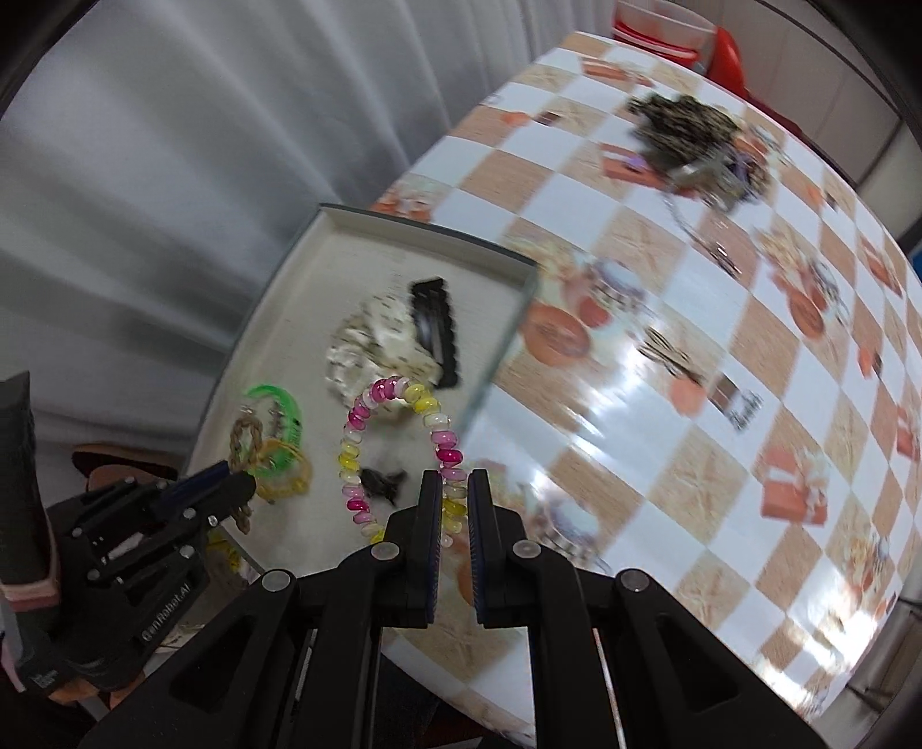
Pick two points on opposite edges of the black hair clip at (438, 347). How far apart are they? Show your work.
Actual span: about 8.1 cm
Edges: (425, 280), (447, 389)
Apparent span = sqrt((447 - 425)^2 + (389 - 280)^2) = 111 px
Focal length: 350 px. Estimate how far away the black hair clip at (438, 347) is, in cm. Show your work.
Depth = focal length * actual span / apparent span = 350 * 8.1 / 111 = 25.5 cm
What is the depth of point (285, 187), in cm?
44.0
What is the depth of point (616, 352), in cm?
22.7
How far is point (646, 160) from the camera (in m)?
0.245
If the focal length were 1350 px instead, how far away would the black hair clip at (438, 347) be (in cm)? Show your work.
Depth = focal length * actual span / apparent span = 1350 * 8.1 / 111 = 98.5 cm
